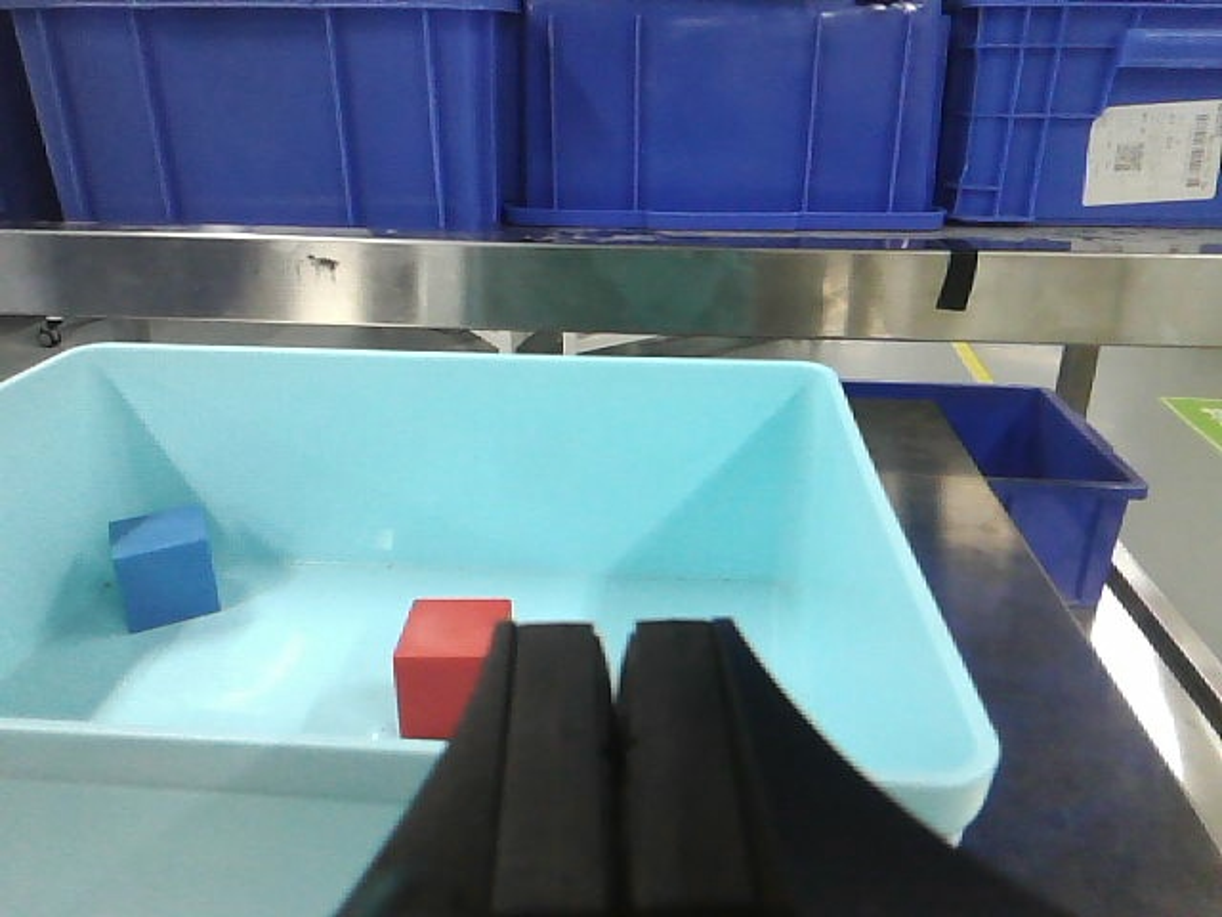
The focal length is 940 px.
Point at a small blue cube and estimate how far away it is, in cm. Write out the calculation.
Position in the image: (161, 570)
Edges: (153, 513), (176, 621)
Span in the image = √((176 − 153)² + (621 − 513)²) = 110 px
Real span ≈ 4.6 cm
Depth = focal length × real span ÷ span in the image = 940 × 4.6 ÷ 110 = 39.3 cm
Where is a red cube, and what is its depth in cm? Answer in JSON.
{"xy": [445, 663], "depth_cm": 29.9}
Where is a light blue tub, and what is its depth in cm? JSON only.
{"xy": [881, 574], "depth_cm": 25.5}
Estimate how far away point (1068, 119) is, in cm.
72.8
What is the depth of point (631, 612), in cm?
39.5
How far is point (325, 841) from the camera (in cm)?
19.3
